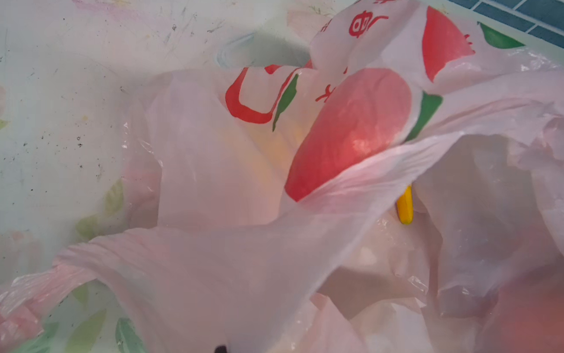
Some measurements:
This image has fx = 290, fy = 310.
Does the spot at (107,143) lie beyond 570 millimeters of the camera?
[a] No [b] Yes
a
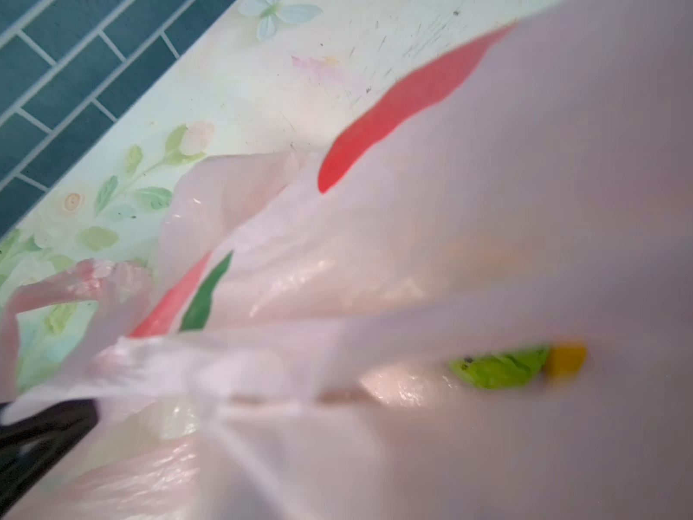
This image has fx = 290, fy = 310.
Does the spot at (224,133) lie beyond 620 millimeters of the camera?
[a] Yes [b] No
b
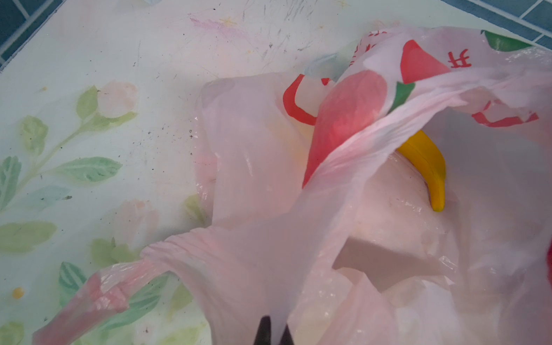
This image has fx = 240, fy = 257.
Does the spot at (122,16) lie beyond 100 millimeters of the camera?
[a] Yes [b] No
a
